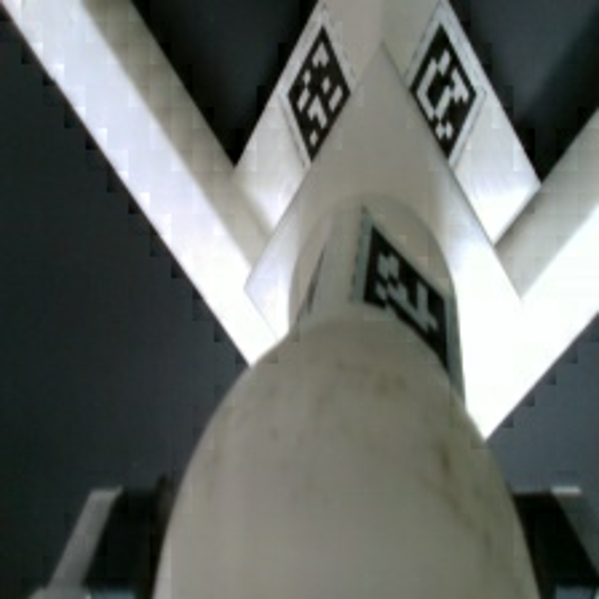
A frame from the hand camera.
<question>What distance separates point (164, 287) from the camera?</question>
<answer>Approximately 205 millimeters</answer>
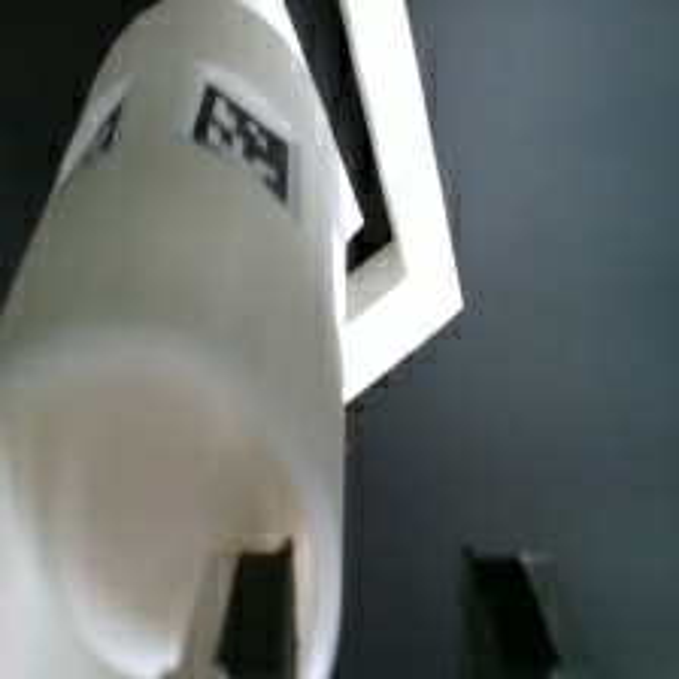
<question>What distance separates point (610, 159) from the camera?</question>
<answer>Approximately 239 millimeters</answer>
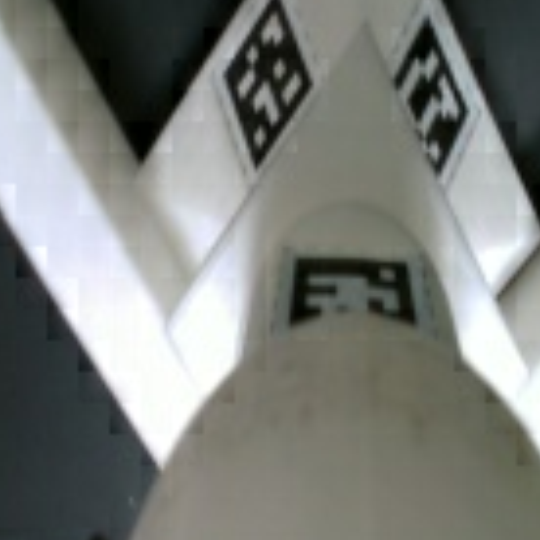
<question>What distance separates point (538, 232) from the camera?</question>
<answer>Approximately 178 millimeters</answer>
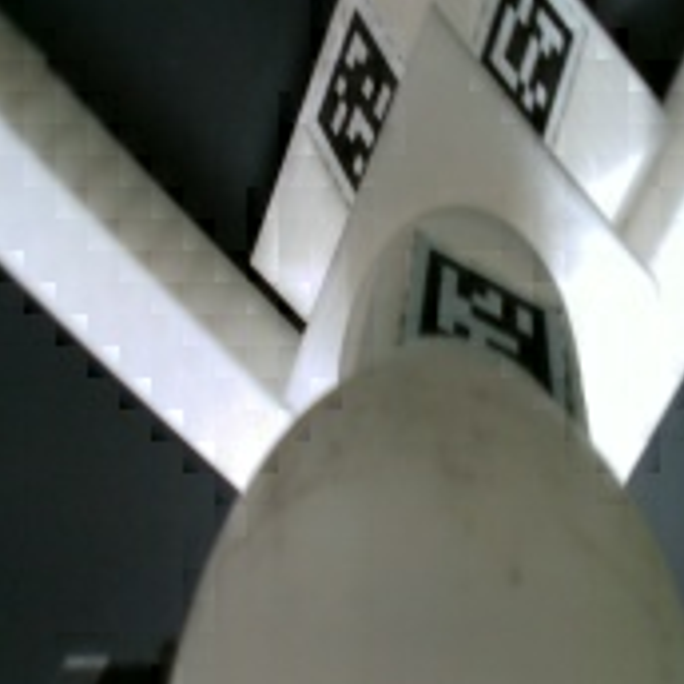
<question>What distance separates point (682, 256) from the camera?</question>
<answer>Approximately 153 millimeters</answer>
